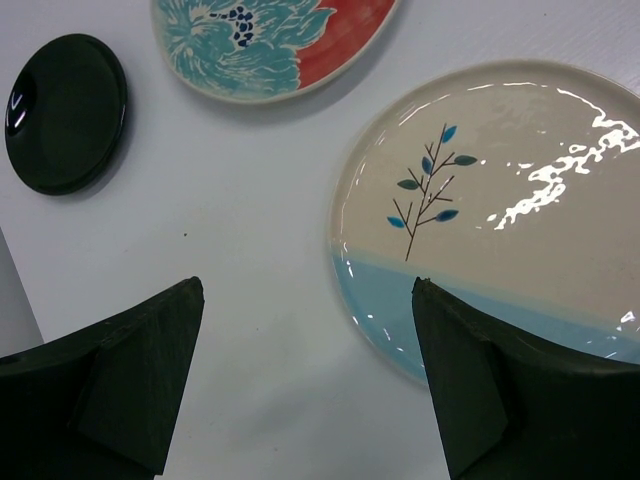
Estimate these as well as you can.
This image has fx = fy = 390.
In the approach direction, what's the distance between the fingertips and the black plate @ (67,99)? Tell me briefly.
Something like 257mm.

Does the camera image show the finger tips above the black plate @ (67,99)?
No.

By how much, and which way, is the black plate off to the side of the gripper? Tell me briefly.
233mm left, more or less.

